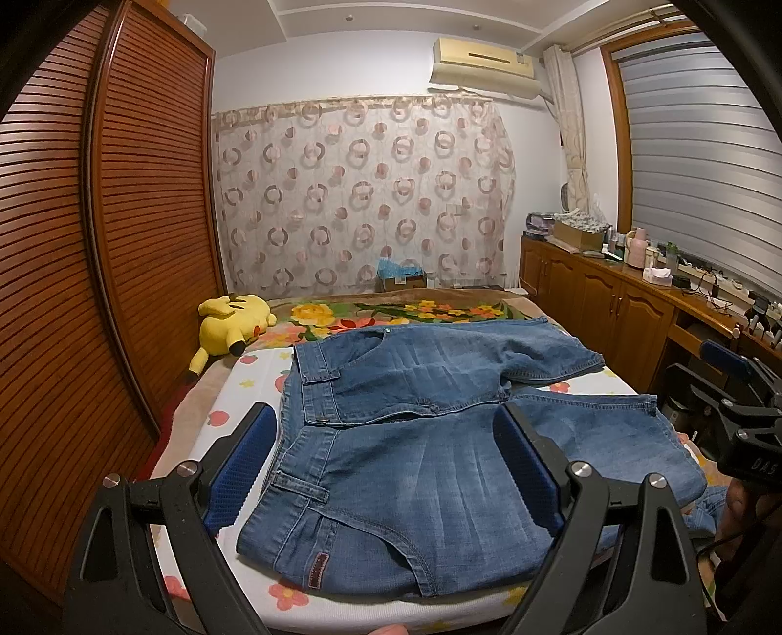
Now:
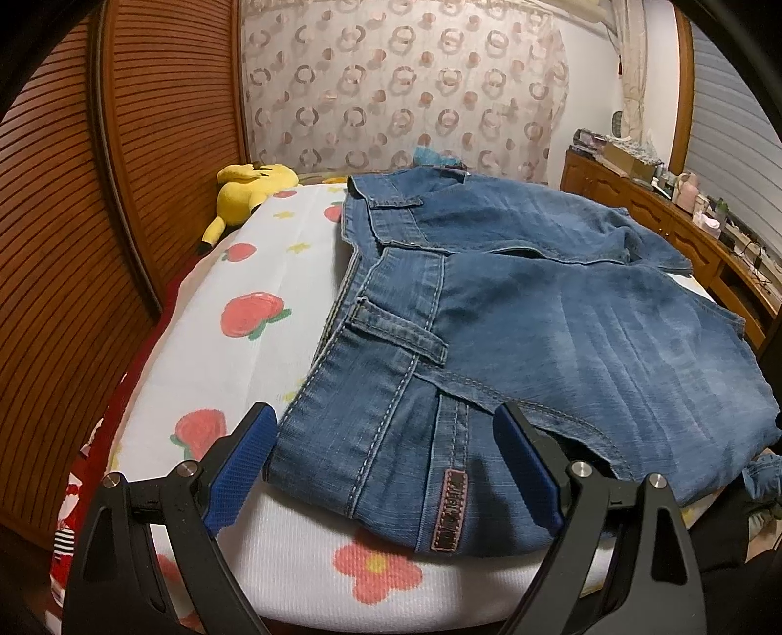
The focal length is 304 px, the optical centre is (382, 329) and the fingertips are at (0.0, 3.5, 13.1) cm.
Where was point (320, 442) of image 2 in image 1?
[260, 536]
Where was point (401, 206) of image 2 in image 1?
[325, 380]
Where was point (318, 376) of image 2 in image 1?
[259, 508]
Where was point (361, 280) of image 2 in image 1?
[281, 457]
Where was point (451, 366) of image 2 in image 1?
[331, 502]
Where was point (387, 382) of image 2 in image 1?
[293, 511]
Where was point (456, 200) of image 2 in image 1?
[367, 367]
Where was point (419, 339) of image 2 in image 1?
[310, 490]
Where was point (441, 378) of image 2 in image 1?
[323, 509]
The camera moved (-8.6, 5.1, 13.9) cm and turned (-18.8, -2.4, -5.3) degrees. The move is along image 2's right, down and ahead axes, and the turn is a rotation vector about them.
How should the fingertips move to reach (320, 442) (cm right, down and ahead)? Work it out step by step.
In image 1: (260, 536)
Lens distortion: too large to triangulate
Depth by eye ≈ 12.1 cm
Right of the camera ≈ -2.7 cm
Down from the camera ≈ 4.8 cm
Offset = (right, down, depth) - fingertips = (-2.7, 4.8, 12.1) - (0.0, 3.5, 13.1) = (-2.7, 1.3, -1.0) cm
Would the fingertips close on that exact spot? maybe
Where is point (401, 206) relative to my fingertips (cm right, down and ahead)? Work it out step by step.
In image 1: (325, 380)
Lens distortion: too large to triangulate
Depth by eye ≈ 29.7 cm
Right of the camera ≈ 2.0 cm
Down from the camera ≈ -12.8 cm
Offset = (right, down, depth) - fingertips = (2.0, -12.8, 29.7) - (0.0, 3.5, 13.1) = (2.0, -16.3, 16.6) cm
Would the fingertips close on that exact spot? no
